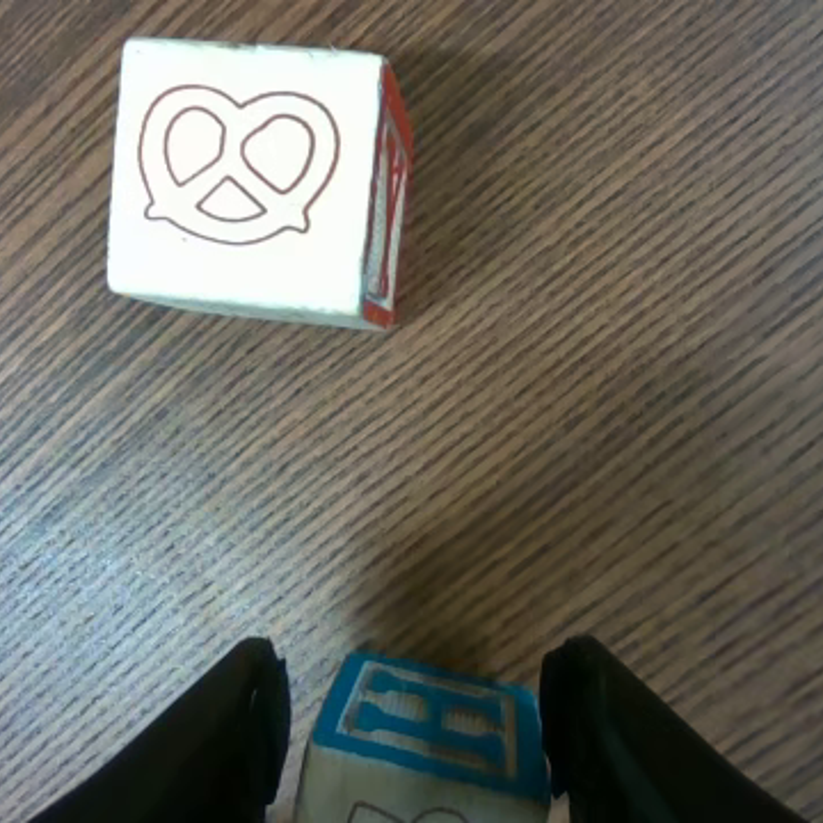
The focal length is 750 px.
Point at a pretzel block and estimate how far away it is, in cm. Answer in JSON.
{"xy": [264, 140], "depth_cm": 8.3}
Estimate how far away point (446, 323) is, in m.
0.114
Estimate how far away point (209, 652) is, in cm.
12.1
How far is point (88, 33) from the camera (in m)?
0.117
